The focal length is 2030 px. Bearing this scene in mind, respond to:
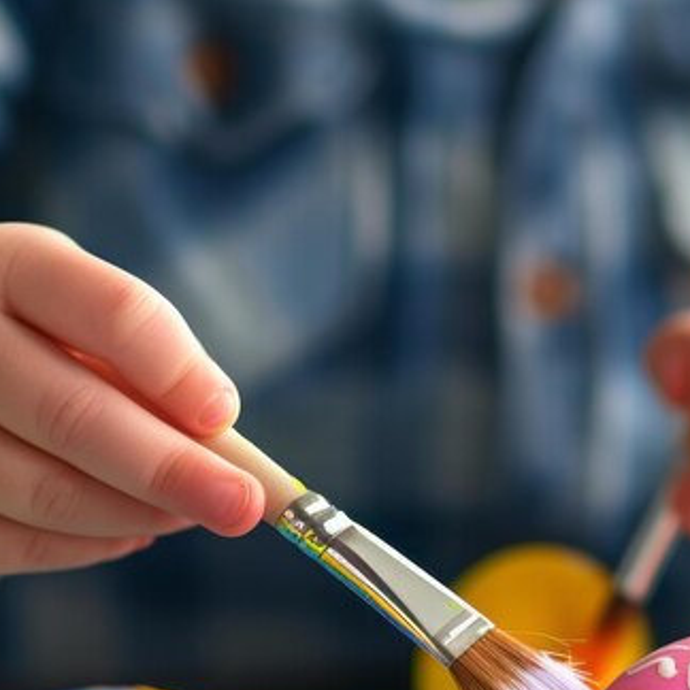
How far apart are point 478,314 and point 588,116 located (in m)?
0.12

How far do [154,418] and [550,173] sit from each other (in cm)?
55

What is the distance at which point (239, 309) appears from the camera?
3.37 feet

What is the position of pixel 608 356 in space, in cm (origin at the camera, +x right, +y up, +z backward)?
(13, -1, -103)

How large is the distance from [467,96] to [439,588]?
0.58 m

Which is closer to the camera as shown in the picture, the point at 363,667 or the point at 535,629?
the point at 535,629

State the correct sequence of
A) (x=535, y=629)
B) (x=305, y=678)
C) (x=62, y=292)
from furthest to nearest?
(x=305, y=678) → (x=535, y=629) → (x=62, y=292)

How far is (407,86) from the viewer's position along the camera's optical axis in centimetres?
105

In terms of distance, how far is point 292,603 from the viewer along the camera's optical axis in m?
1.07

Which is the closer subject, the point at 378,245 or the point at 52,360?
the point at 52,360

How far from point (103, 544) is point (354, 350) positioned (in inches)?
19.1

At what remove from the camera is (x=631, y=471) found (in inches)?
40.9

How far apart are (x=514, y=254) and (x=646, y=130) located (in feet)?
0.33

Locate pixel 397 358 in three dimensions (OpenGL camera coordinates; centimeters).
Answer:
(3, -1, -105)

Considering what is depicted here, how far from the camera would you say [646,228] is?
106cm

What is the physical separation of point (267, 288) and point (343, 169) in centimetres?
7

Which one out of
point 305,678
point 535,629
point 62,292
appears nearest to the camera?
point 62,292

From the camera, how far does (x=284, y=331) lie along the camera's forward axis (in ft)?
3.37

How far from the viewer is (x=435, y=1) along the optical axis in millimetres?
1035

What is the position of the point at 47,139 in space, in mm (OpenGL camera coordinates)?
(-155, 107, -1075)

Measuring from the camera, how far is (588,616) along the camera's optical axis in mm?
774

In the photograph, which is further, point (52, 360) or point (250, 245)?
point (250, 245)

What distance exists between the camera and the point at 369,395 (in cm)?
105
